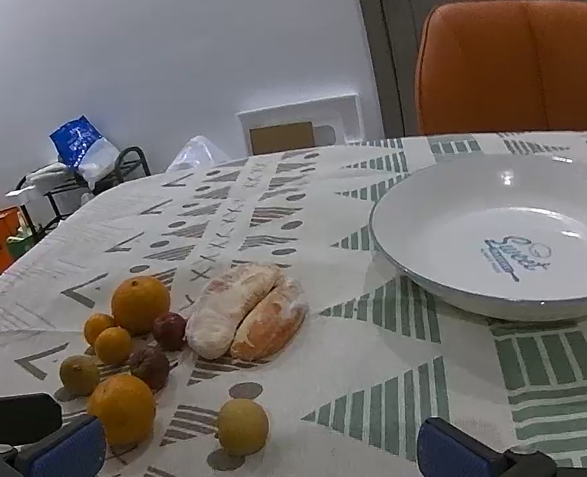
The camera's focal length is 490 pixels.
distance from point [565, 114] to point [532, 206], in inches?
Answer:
19.8in
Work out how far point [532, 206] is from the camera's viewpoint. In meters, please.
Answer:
Its depth is about 0.354m.
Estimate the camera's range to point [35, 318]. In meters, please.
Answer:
Somewhere near 0.371m.
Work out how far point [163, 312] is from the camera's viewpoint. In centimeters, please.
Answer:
Close to 32.7cm.
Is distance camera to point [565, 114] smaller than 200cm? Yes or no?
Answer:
Yes.
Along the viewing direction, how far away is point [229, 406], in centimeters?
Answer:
Roughly 22.1cm.
